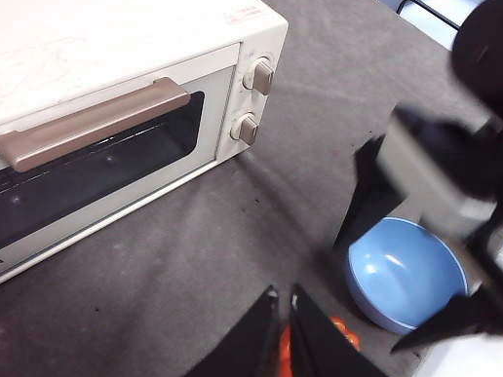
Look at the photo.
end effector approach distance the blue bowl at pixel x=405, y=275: 343 millimeters
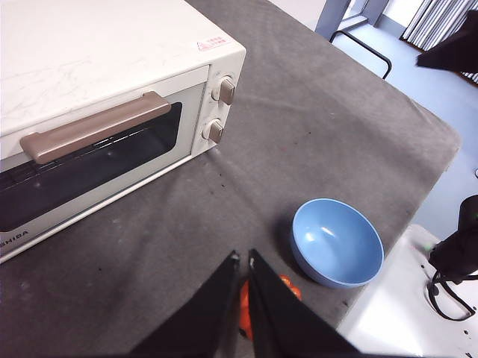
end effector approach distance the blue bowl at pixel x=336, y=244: 341 millimeters
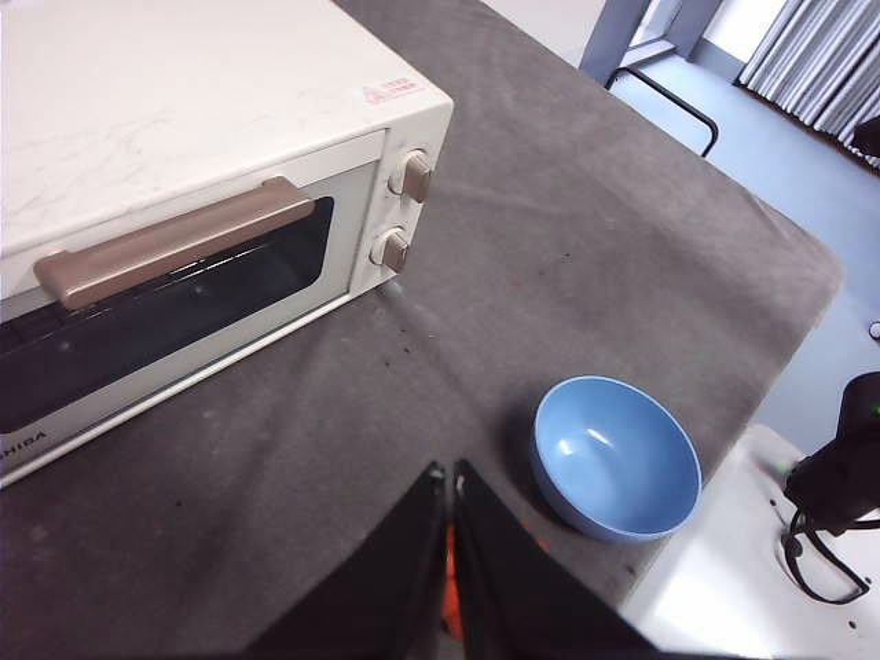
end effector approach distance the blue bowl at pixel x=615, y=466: 334 millimeters
